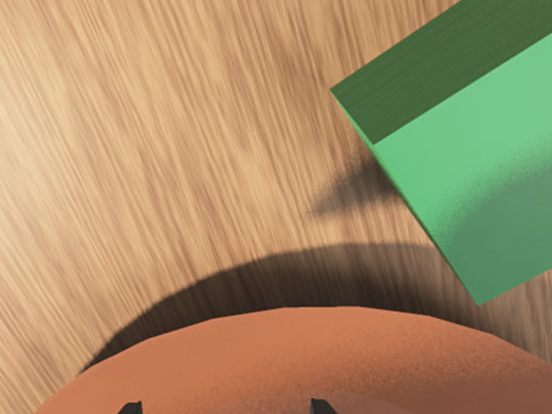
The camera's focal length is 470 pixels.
**Advance the TCP 10 cm along its approach direction: would it remain short of the surface at (x=354, y=20)?
1: Yes
2: No**
2

**Next target the block: what gripper-frame move gets the fingertips there?
1: right: 5.4 cm, down: 7.2 cm, forward: 0.5 cm
2: left: 5.4 cm, up: 7.2 cm, forward: 0.5 cm
3: right: 5.4 cm, up: 7.2 cm, forward: 0.5 cm
4: left: 5.4 cm, down: 7.2 cm, forward: 0.5 cm**
3

**Give me the side offset to the surface at (x=402, y=167), measured from the fingertips.
1: right: 3.8 cm
2: left: 3.8 cm**
1

**how far should the hand go to the side and up or down to be in front of the surface at (x=354, y=20)
1: left: 3.9 cm, up: 8.9 cm
2: right: 3.9 cm, up: 8.9 cm
3: left: 3.9 cm, down: 8.9 cm
4: right: 3.9 cm, down: 8.9 cm**
2

**gripper has to go left to reach the surface at (x=42, y=166)?
1: No
2: Yes**
2

